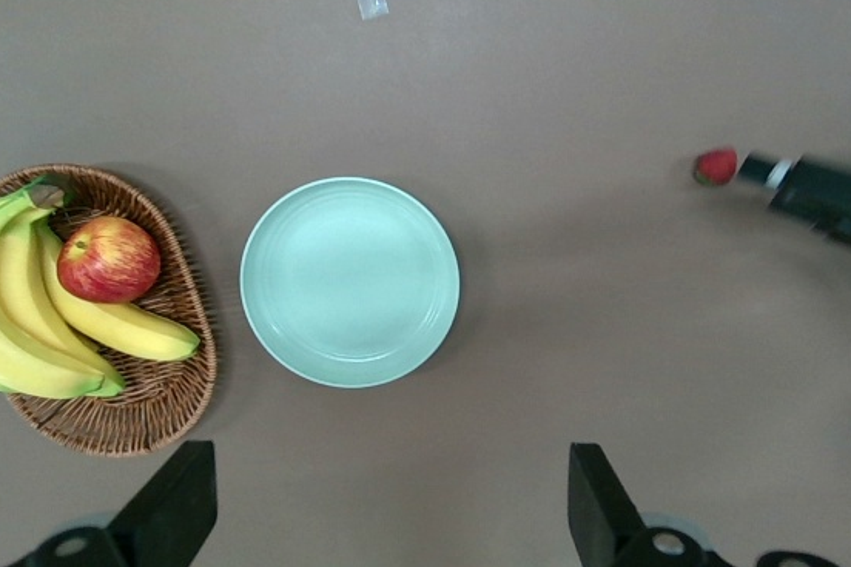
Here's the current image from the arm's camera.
the mint-green plate how wide
Give it in centimeters. Digits only.
19.7

What depth does the camera see the red strawberry at (centimeters)? Digits only.
51.8

